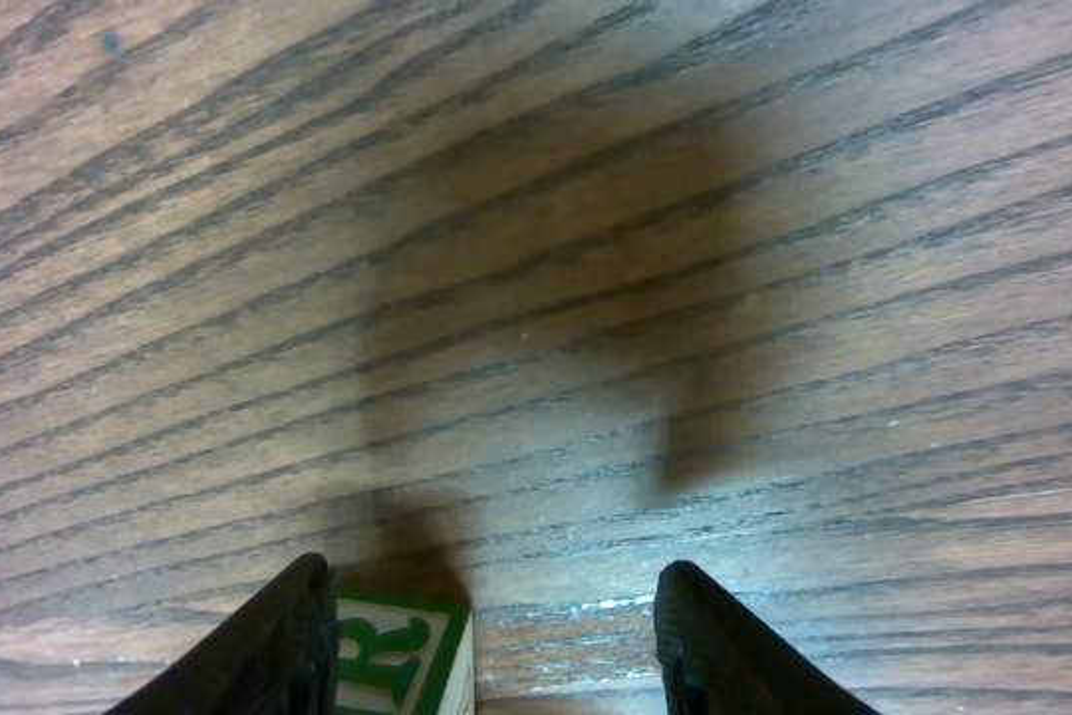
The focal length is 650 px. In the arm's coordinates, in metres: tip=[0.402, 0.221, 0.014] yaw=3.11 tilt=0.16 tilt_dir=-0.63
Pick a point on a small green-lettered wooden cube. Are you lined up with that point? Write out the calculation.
Small green-lettered wooden cube: at (405, 664)
Where the gripper would land: (527, 516)
Offset right in the image ~ -0.018 m
Offset up in the image ~ -0.019 m
Image right, in the arm's axes = (cos(yaw), sin(yaw)) = (cos(3.11), sin(3.11)) = (-1.000, 0.032)
Image up, in the arm's axes = (-sin(yaw), cos(yaw)) = (-0.032, -1.000)
Move = offset right * image right + offset up * image up = -0.018 * (-1.000, 0.032) + (-0.019) * (-0.032, -1.000) = (0.019, 0.018) m
Target = tip + move = (0.402, 0.221) + (0.019, 0.018) = (0.421, 0.239) m
Distance to move = sqrt(0.019**2 + 0.018**2) = 0.026 m
Lined up (within 0.02 m)? 0.026 >= 0.02, so no
